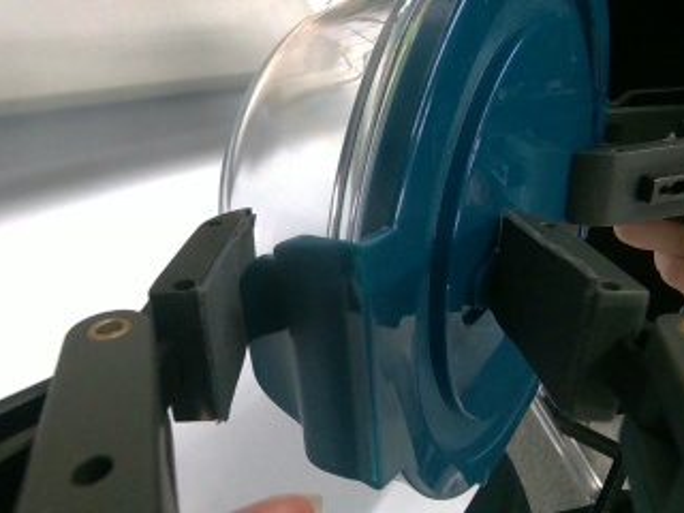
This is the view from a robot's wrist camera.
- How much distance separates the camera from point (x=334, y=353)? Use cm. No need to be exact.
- ~9 cm
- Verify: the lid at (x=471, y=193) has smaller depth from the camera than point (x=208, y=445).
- Yes
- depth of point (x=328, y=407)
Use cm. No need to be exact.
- ~9 cm
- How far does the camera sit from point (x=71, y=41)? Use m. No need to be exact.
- ~0.23 m
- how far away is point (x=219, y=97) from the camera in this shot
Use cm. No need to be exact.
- ~29 cm
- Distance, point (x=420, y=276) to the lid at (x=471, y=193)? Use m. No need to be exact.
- ~0.02 m
